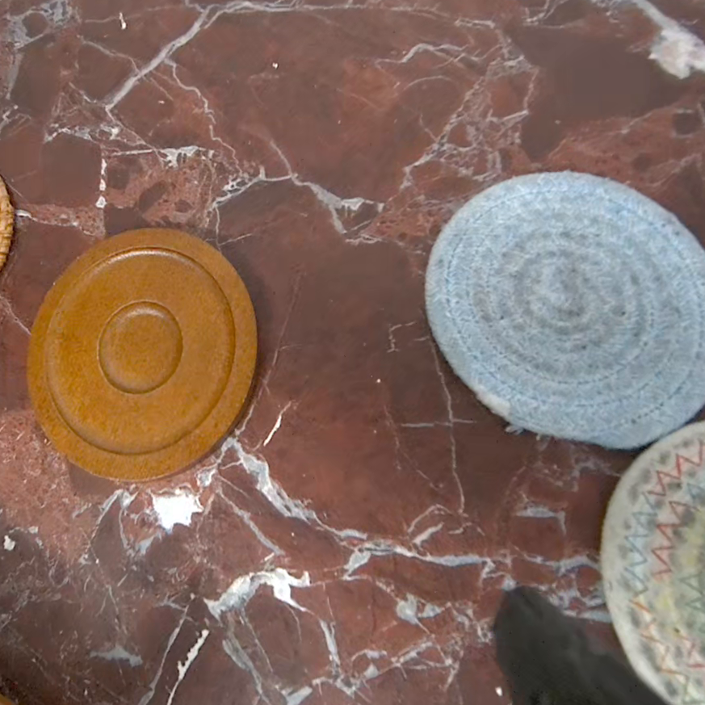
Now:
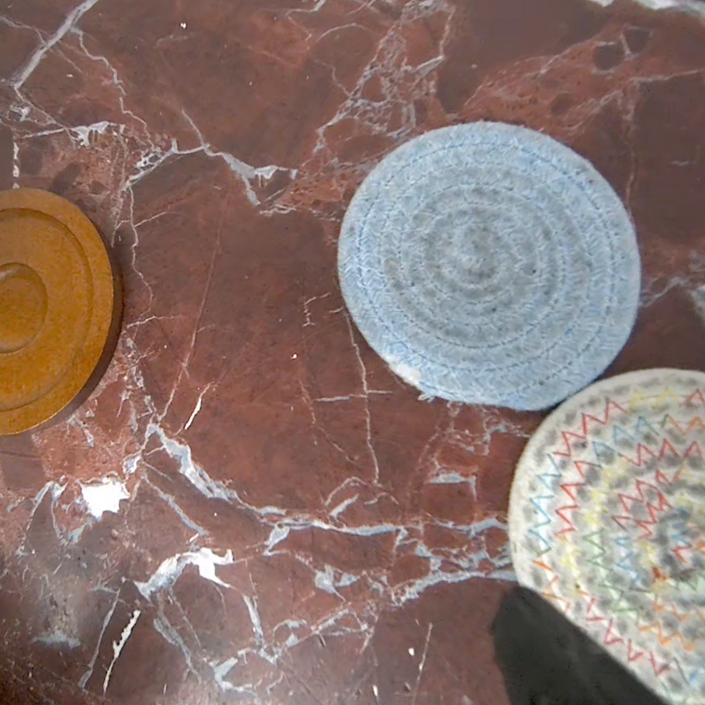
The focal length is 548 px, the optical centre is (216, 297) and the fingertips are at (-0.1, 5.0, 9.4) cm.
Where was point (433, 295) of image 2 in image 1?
[522, 329]
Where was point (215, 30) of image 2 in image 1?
[305, 72]
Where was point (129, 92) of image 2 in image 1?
[219, 121]
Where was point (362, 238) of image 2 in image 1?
[451, 271]
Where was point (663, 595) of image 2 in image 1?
out of view
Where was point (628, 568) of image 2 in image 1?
out of view
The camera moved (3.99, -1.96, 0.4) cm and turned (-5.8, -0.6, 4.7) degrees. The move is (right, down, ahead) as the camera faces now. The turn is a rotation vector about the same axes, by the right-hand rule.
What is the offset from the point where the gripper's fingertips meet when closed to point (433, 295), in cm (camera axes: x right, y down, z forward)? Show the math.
In image 1: (522, 329)
Lens distortion: small
Without the rotation = (522, 329) rotated by (5.8, 0.6, -4.7) degrees = (529, 248)
Parallax in x = 529 − 433 = 96 px
Pixels from centre = 529 − 216 = 313 px
Depth = (focal length × move right − pixels from centre × move ahead) / parallax = (548 × 3.99 − 313 × 0.4) / 96 = (2186.52 − 125.2) / 96 = 2061.32 / 96 = 21.5 cm
Right of the camera = (x − centre x) × depth / focal length = (433 − 216) × 21.5 / 548 = 8.5 cm
Down from the camera = (y − centre y) × depth / focal length = (295 − 297) × 21.5 / 548 = -0.1 cm
From the fingertips = (right, down, depth) − fingertips = (8.5, -0.1, 21.5) − (-0.1, 5.0, 9.4) = (8.6, -5.1, 12.1) cm
Is that point where the fingertips would close? no
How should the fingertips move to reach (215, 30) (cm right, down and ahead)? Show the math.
In image 1: (305, 72)
Lens distortion: small
Without the rotation = (305, 72) rotated by (5.8, 0.6, -4.7) degrees = (293, -4)
Parallax in x = 293 − 215 = 78 px
Pixels from centre = 293 − 216 = 77 px
Depth = (focal length × move right − pixels from centre × move ahead) / parallax = (548 × 3.99 − 77 × 0.4) / 78 = (2186.52 − 30.8) / 78 = 2155.72 / 78 = 27.6 cm
Right of the camera ≈ -0.1 cm
Down from the camera ≈ -12.7 cm
From the fingertips = (right, down, depth) − fingertips = (-0.1, -12.7, 27.6) − (-0.1, 5.0, 9.4) = (0.0, -17.7, 18.2) cm
Is that point where the fingertips would close? no
